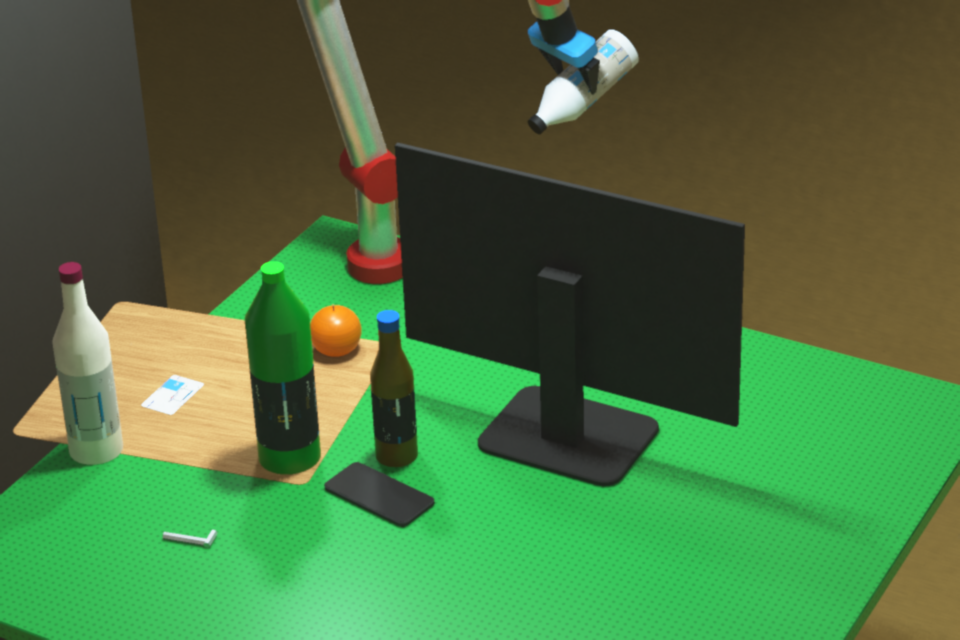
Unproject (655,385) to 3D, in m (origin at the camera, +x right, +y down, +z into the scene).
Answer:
(0.238, 0.089, 3.341)

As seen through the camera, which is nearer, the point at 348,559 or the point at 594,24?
the point at 348,559

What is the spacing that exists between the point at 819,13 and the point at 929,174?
0.80m

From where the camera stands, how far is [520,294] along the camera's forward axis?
3.37 metres

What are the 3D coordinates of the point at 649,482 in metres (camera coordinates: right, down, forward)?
(0.232, 0.222, 3.378)

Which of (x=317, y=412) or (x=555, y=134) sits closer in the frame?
(x=317, y=412)

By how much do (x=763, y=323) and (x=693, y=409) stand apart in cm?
156.6

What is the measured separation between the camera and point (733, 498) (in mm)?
3342

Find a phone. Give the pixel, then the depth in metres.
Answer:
(379, 494), 3.362 metres

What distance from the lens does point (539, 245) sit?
331.3 cm

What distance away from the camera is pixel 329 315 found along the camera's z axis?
11.889 feet

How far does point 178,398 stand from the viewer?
11.744 ft

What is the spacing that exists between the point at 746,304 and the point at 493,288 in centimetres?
162.0

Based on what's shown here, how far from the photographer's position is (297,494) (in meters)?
3.38

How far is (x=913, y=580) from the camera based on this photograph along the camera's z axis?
165.18 inches

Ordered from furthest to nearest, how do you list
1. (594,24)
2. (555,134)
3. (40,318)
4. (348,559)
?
(594,24)
(555,134)
(40,318)
(348,559)

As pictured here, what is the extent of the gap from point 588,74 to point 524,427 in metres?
0.63

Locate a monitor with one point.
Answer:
[572,305]

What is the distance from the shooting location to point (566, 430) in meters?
3.42
